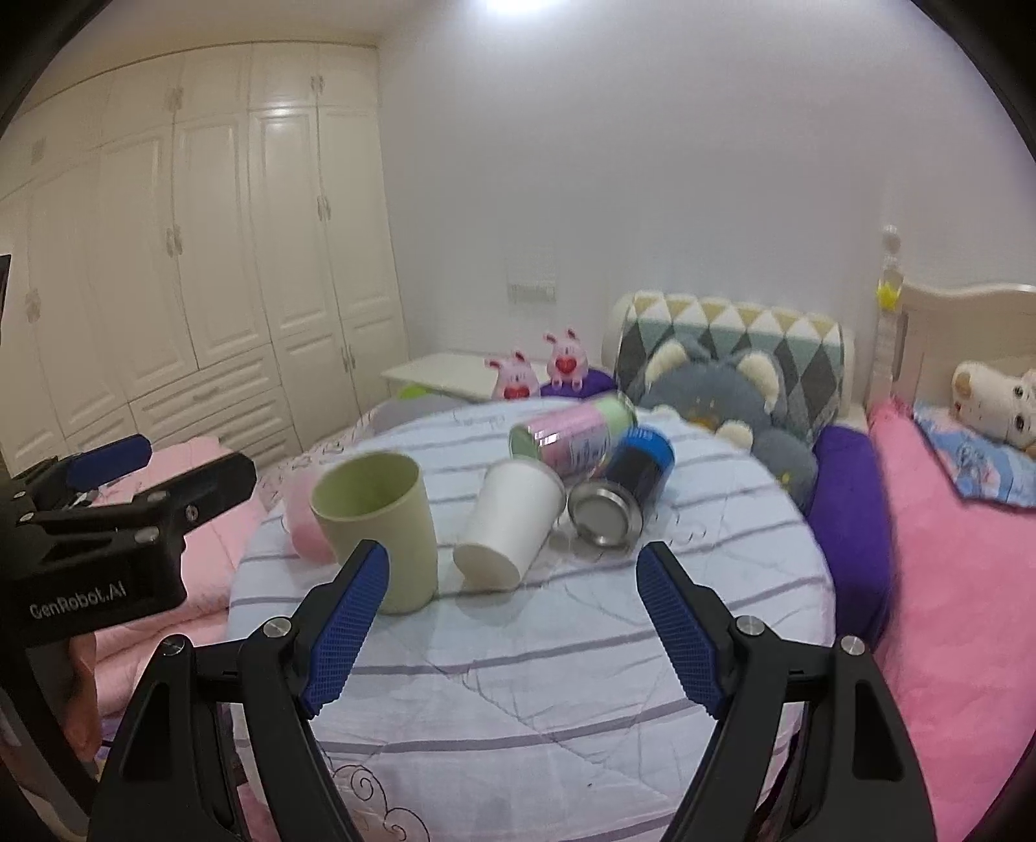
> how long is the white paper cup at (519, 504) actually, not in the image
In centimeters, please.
Approx. 10.6 centimeters.
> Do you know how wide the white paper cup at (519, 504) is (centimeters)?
Approx. 5.7 centimeters.
